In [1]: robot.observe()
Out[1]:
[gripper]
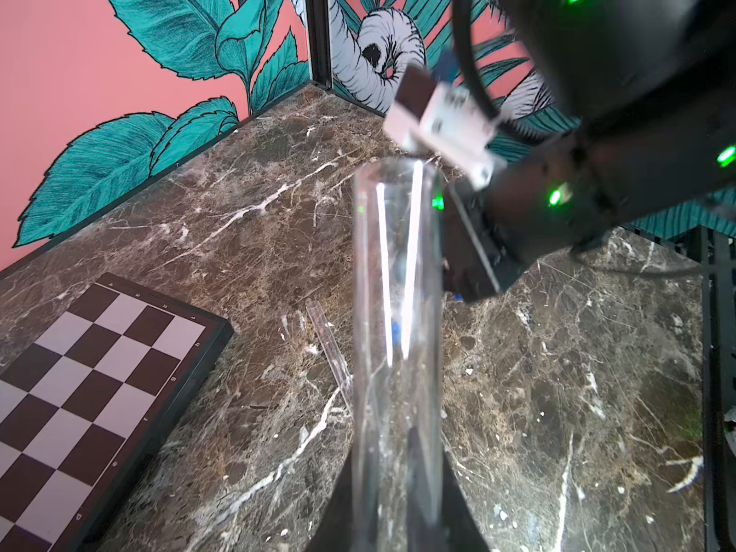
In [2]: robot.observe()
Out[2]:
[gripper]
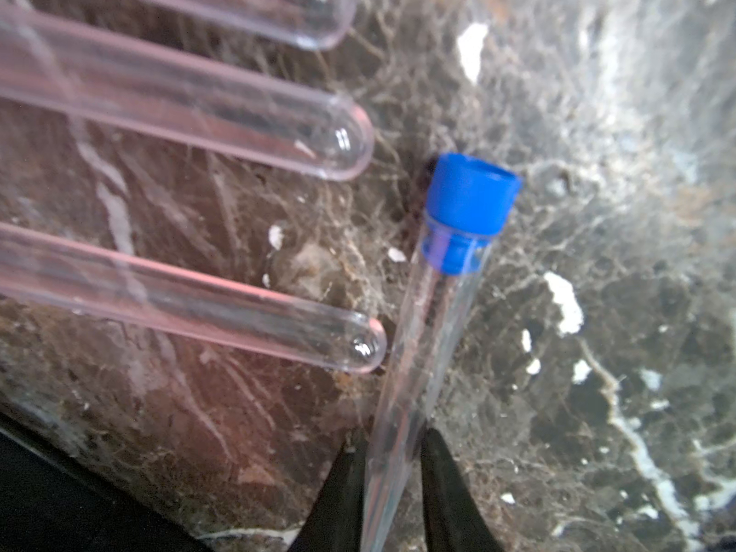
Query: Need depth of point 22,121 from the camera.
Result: 71 millimetres
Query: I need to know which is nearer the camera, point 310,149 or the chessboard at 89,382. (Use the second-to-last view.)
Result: the chessboard at 89,382
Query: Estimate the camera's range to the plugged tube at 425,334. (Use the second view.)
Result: 78 millimetres
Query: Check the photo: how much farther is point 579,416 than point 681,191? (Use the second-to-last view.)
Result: 183 millimetres
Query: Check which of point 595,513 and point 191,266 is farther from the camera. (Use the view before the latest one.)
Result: point 191,266
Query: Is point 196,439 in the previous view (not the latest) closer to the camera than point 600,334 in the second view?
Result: no
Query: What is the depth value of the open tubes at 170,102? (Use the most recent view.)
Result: 65 millimetres
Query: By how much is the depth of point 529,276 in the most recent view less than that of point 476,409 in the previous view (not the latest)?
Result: 235 millimetres
